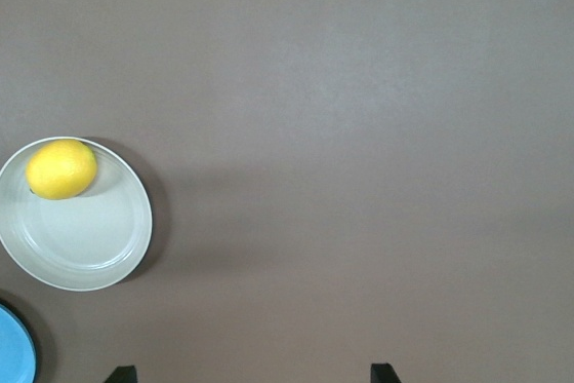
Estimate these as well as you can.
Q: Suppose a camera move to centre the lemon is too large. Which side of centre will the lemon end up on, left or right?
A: right
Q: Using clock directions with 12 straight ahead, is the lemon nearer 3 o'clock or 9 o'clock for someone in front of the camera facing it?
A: 3 o'clock
